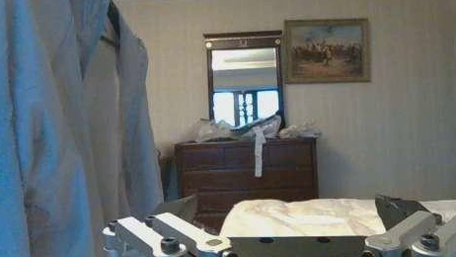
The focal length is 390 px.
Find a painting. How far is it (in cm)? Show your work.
Pixel: (327, 49)
Edge pixels: (286, 51), (370, 50)
Span in the image = sqrt((370 - 286)^2 + (51 - 50)^2) = 84 px
True span: about 81.2 cm
Distance from the camera = focal length * true span / span in the image = 390 * 81.2 / 84 = 377.0 cm
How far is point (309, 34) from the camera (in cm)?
376.7
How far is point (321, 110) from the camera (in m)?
3.74
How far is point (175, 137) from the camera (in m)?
3.72
